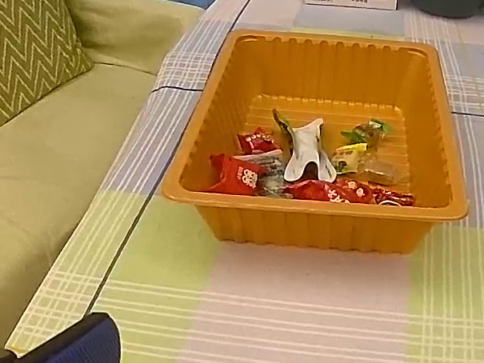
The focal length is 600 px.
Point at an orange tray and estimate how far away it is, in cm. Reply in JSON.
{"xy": [342, 80], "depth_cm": 61.0}
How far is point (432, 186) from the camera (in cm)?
45.8
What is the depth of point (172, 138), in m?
0.558
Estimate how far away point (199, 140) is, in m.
0.455
